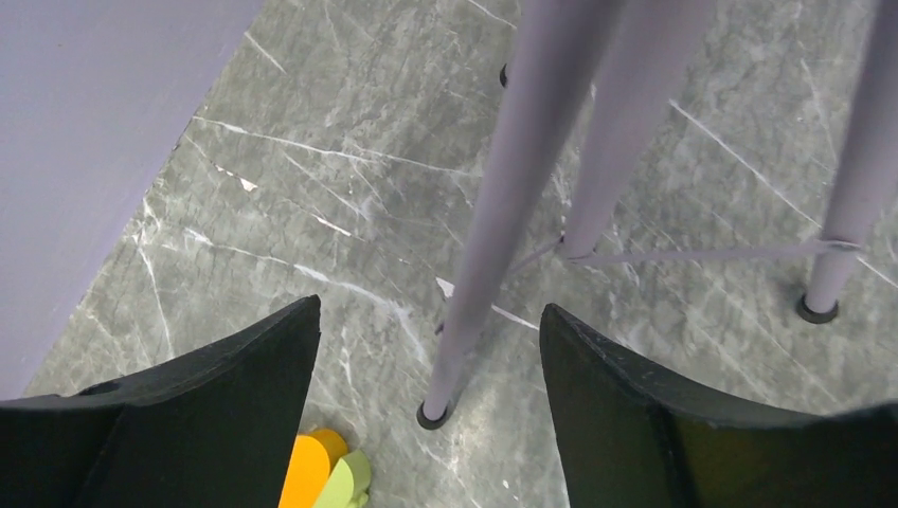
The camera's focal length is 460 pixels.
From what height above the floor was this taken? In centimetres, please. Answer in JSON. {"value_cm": 32.5}
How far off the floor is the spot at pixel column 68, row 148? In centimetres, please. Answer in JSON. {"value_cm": 6.9}
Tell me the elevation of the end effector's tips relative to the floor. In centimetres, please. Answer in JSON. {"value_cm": 18.0}
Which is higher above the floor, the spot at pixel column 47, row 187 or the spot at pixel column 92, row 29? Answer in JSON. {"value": "spot at pixel column 92, row 29"}
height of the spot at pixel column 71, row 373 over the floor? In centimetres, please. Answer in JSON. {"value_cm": 0.0}
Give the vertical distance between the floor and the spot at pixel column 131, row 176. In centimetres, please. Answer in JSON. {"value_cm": 1.7}
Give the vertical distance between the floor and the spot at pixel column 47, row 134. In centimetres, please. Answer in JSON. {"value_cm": 8.5}
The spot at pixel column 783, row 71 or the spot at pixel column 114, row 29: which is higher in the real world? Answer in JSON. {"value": "spot at pixel column 114, row 29"}
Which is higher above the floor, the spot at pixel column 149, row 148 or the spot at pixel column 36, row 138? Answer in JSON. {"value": "spot at pixel column 36, row 138"}
